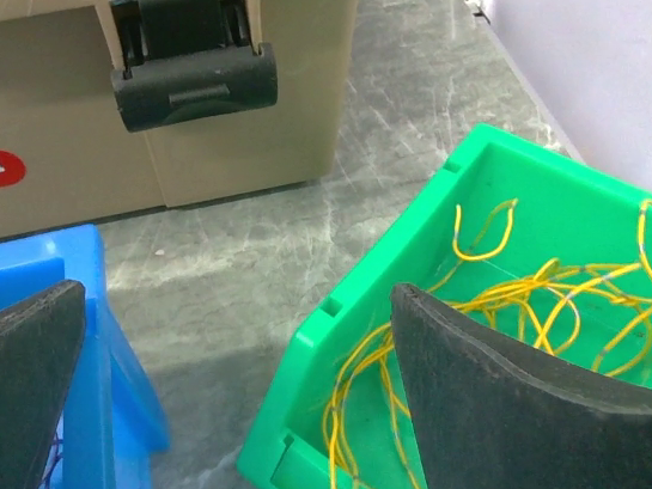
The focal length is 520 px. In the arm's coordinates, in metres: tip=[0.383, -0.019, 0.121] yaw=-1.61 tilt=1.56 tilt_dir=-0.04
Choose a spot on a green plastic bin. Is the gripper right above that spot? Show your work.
Green plastic bin: pixel (576, 214)
Where the gripper would land: (261, 430)
Gap right in the image ≈ 0.141 m
Gap up in the image ≈ 0.068 m
Image right, in the arm's axes = (cos(yaw), sin(yaw)) = (cos(-1.61), sin(-1.61)) = (-0.039, -0.999)
Image up, in the arm's axes = (-sin(yaw), cos(yaw)) = (0.999, -0.039)
Move = gap right × image right + gap up × image up = 0.141 × (-0.039, -0.999) + 0.068 × (0.999, -0.039) = (0.062, -0.144) m
Target = tip + move = (0.383, -0.019) + (0.062, -0.144) = (0.445, -0.163) m
Distance to move = √(0.062² + (-0.144)²) = 0.157 m
Lined up (within 0.02 m)? 0.157 ≥ 0.02, so no
